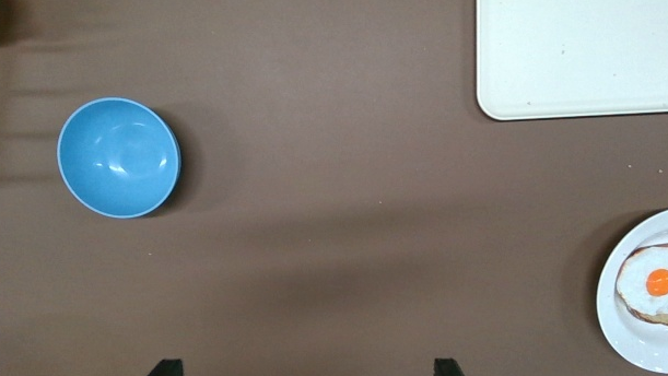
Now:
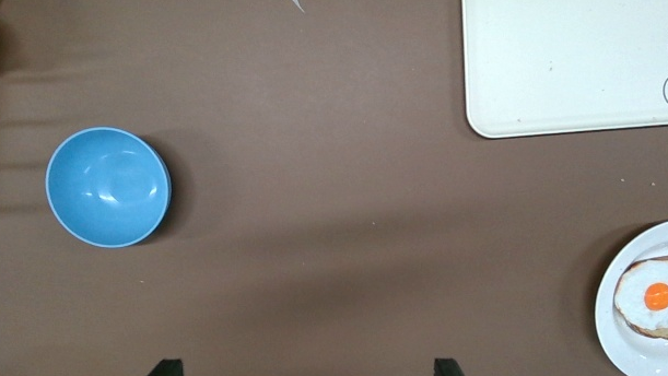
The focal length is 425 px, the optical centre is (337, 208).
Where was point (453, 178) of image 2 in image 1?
[461, 159]
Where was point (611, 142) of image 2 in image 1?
[620, 128]
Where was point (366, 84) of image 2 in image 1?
[378, 63]
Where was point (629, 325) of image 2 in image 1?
[629, 310]
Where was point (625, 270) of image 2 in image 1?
[629, 256]
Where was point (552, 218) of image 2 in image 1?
[558, 202]
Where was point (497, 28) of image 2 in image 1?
[511, 10]
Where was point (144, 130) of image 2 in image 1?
[156, 103]
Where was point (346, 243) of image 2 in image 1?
[352, 221]
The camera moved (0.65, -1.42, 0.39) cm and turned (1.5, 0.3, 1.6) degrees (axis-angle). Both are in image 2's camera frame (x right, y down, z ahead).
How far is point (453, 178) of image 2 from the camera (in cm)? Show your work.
In image 1: (461, 159)
Lens distortion: small
Corrected for the turn = (461, 159) rotated by (-1.5, -0.3, -1.6) degrees = (457, 167)
Shift in y = 167 - 178 = -11 px
Pixels from centre = 167 - 208 = -41 px
Depth = (focal length * move down - pixels from centre * move ahead) / shift = (425 * (-1.42) - (-41) * 0.39) / (-11) = (-603.5 - (-15.99)) / (-11) = -587.51 / (-11) = 53.4 cm
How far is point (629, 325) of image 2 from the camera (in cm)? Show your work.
In image 1: (629, 310)
Lens distortion: small
Corrected for the turn = (629, 310) rotated by (-1.5, -0.3, -1.6) degrees = (630, 313)
Shift in y = 313 - 325 = -12 px
Pixels from centre = 313 - 208 = 105 px
Depth = (focal length * move down - pixels from centre * move ahead) / shift = (425 * (-1.42) - 105 * 0.39) / (-12) = (-603.5 - 40.95) / (-12) = -644.45 / (-12) = 53.7 cm
